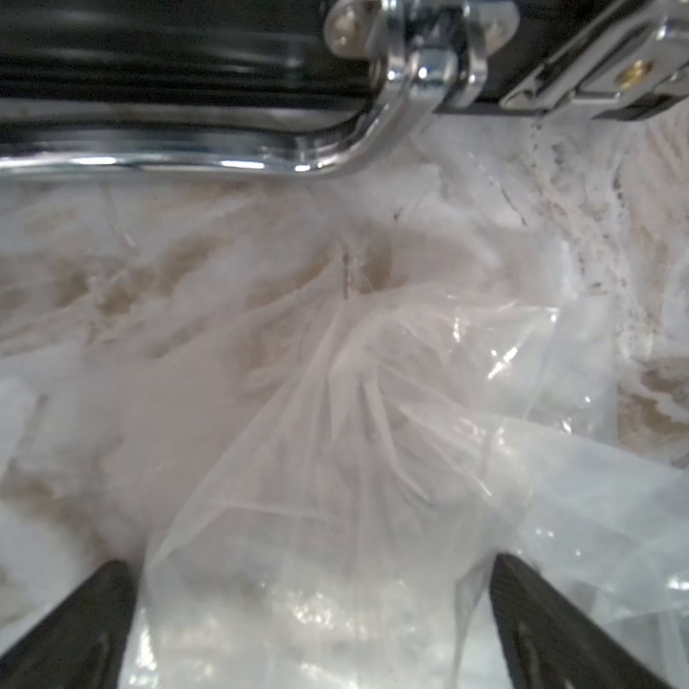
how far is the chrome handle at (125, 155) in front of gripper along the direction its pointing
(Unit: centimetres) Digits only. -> 3
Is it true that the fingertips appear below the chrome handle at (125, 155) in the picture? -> yes
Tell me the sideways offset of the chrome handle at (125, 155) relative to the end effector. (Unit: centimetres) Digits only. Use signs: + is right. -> -4
